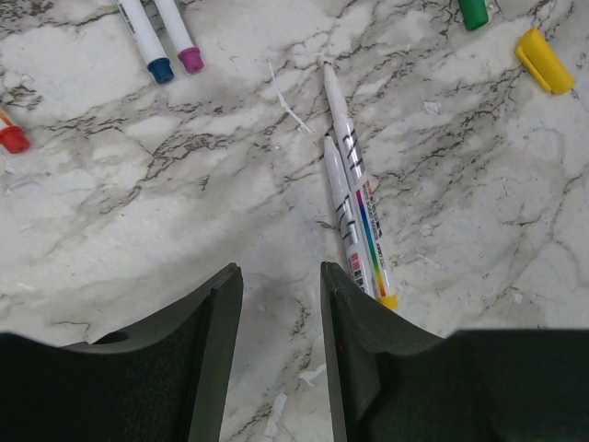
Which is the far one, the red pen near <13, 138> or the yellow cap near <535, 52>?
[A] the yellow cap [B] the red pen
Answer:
[A] the yellow cap
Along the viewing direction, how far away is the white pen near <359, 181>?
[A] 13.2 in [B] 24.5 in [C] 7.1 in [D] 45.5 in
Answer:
[C] 7.1 in
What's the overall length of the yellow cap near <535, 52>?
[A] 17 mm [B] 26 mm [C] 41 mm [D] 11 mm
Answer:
[C] 41 mm
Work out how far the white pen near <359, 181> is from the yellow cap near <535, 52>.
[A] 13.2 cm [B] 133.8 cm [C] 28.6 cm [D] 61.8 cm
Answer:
[A] 13.2 cm
